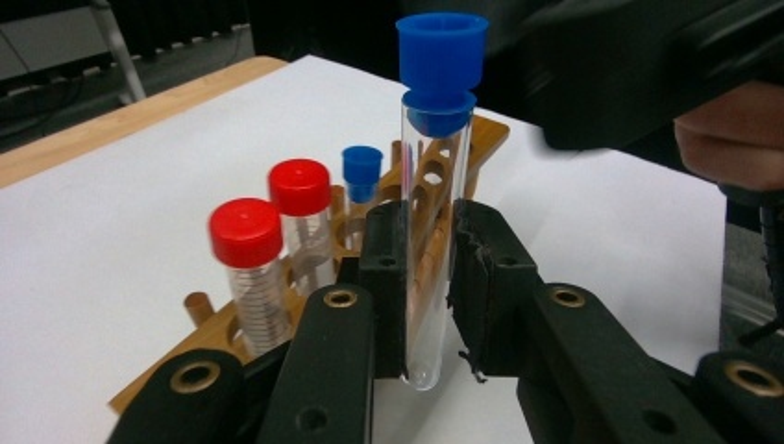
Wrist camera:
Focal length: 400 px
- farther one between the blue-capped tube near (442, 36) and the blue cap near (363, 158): The blue cap.
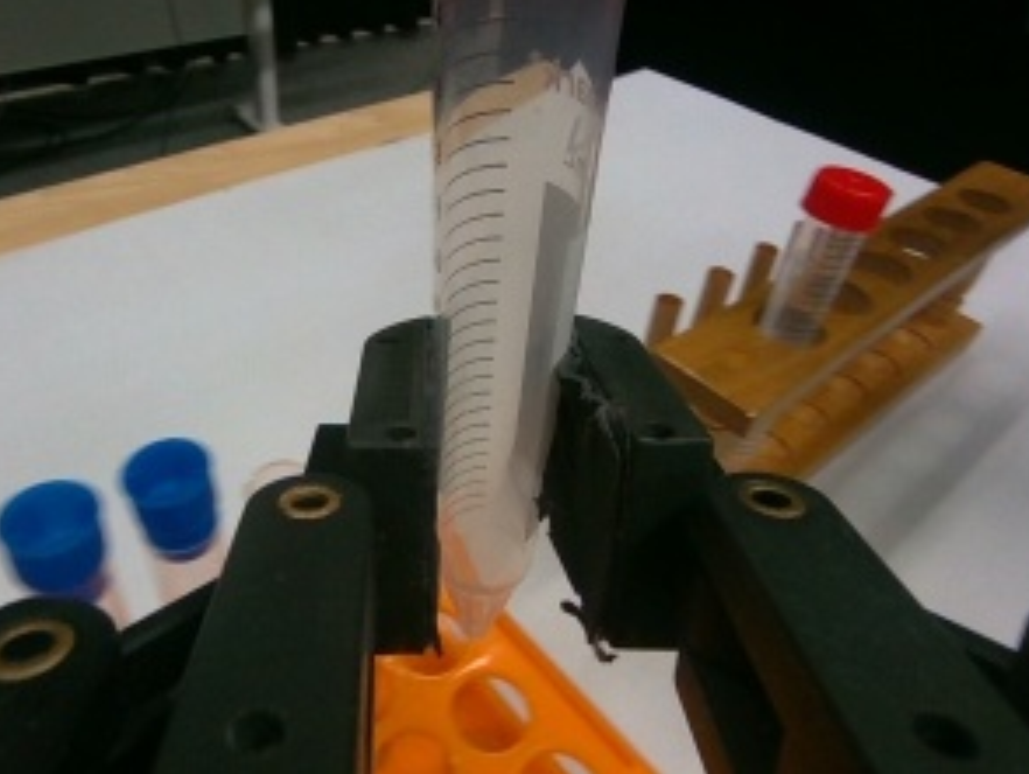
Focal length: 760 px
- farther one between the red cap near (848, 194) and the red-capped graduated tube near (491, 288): The red cap.
